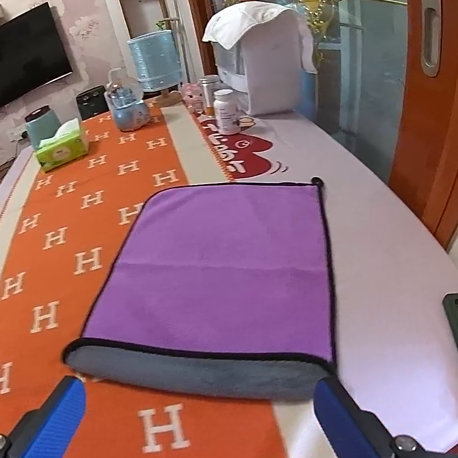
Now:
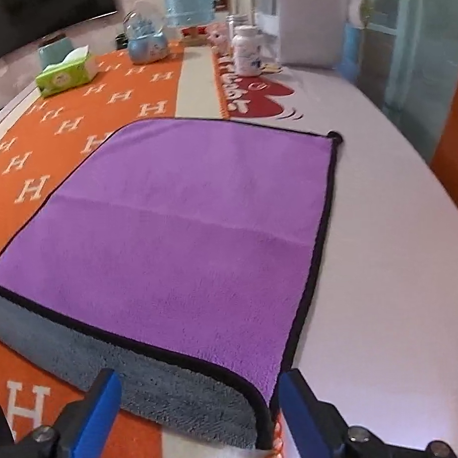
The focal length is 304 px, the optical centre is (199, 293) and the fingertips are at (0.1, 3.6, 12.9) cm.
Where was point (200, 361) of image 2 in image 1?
[286, 353]
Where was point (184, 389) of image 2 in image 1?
[283, 372]
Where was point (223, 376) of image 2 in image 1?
[303, 358]
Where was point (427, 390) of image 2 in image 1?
[421, 339]
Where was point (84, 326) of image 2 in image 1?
[200, 353]
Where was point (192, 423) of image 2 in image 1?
[293, 391]
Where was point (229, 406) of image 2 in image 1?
[312, 374]
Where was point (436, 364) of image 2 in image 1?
[423, 323]
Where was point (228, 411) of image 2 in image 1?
[312, 377]
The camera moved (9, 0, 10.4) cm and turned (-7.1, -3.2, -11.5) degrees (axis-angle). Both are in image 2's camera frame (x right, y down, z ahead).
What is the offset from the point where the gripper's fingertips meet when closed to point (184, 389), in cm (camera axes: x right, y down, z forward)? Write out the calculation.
In image 1: (283, 372)
Lens distortion: small
With the camera's turn undone = (283, 372) rotated by (7.1, 3.2, 11.5) degrees = (285, 350)
Parallax in x = 285 - 184 = 101 px
Pixels from centre = 285 - 199 = 86 px
Depth = (focal length × move right - pixels from centre × move ahead) / parallax = (304 × 9 - 86 × 10.4) / 101 = (2736 - 894.4) / 101 = 1841.6 / 101 = 18.2 cm
Right of the camera ≈ -1.0 cm
Down from the camera ≈ 6.0 cm
From the fingertips = (right, down, depth) - fingertips = (-1.0, 6.0, 18.2) - (0.1, 3.6, 12.9) = (-1.1, 2.4, 5.3) cm
Between the fingers? no
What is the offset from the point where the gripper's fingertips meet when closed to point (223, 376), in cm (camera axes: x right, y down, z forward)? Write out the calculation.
In image 1: (303, 358)
Lens distortion: too large to triangulate
Depth by eye ≈ 16.9 cm
Right of the camera = (x - centre x) × depth / focal length = (223 - 199) × 16.9 / 304 = 1.3 cm
Down from the camera = (y - centre y) × depth / focal length = (376 - 293) × 16.9 / 304 = 4.6 cm
From the fingertips = (right, down, depth) - fingertips = (1.3, 4.6, 16.9) - (0.1, 3.6, 12.9) = (1.2, 1.0, 4.0) cm
Between the fingers? no
